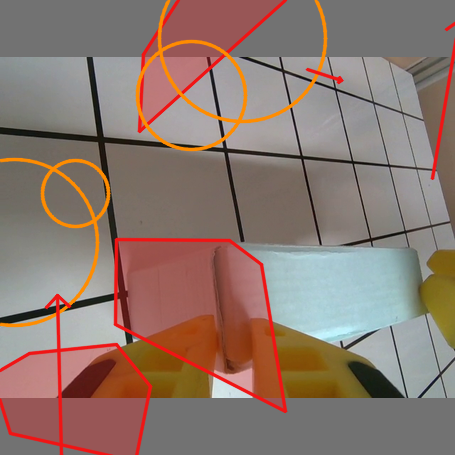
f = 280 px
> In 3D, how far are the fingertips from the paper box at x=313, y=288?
1.6 inches
